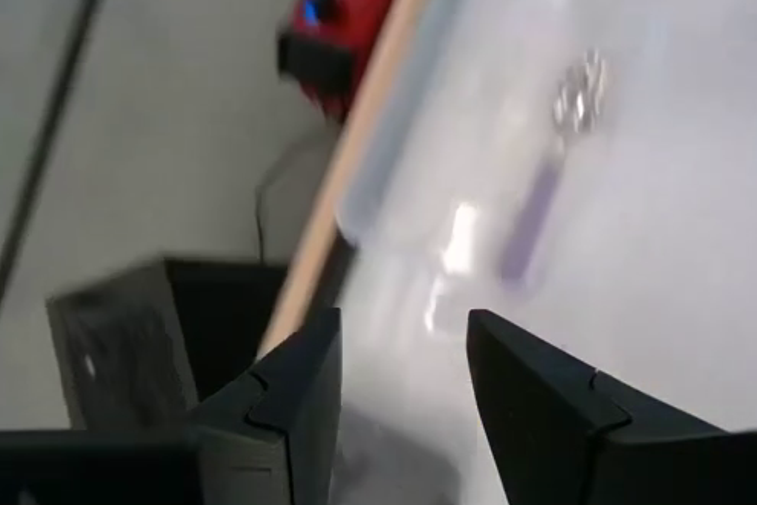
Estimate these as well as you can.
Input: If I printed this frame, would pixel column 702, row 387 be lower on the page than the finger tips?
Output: Yes.
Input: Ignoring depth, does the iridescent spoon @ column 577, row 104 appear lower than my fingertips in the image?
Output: No.
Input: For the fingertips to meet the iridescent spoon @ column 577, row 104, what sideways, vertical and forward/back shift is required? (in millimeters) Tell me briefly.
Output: Estimate: 147 millimetres right, 29 millimetres up and 274 millimetres forward.
